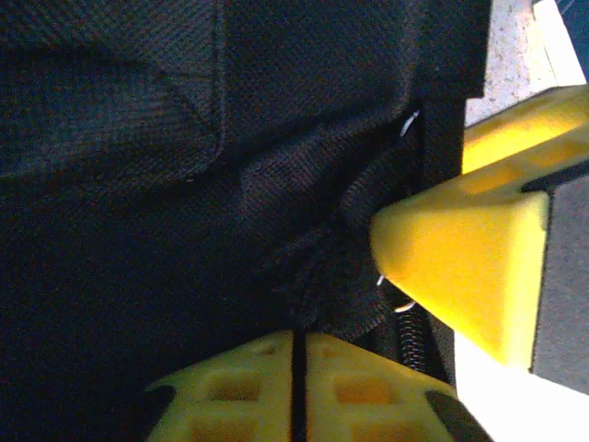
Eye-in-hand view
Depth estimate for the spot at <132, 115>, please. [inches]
Approx. 2.4 in
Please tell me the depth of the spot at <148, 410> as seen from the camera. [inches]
Approx. 2.2 in
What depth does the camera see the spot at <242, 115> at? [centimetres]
Approx. 7.5 cm
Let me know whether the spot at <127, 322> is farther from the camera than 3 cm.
Yes
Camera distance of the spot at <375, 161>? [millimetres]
Approx. 80 mm
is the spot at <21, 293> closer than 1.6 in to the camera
No
